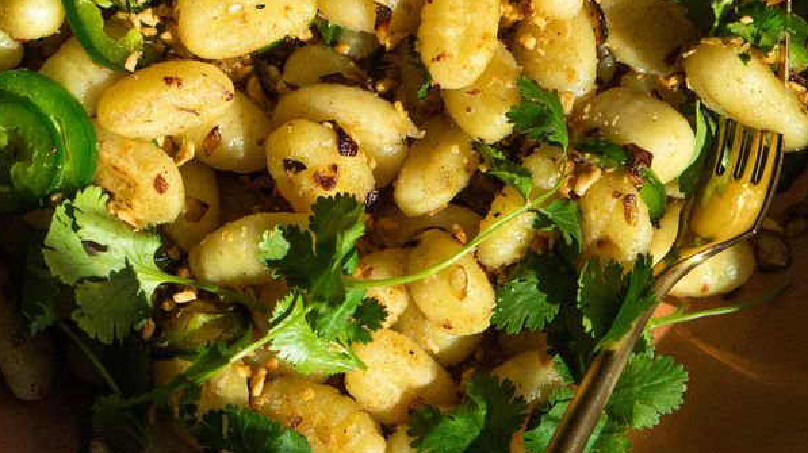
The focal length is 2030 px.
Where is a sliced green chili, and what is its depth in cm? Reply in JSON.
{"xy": [31, 142], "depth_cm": 44.6}
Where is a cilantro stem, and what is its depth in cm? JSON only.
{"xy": [467, 245], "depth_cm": 44.4}
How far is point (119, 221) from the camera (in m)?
0.447
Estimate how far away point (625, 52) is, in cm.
46.8
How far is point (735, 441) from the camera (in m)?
0.469
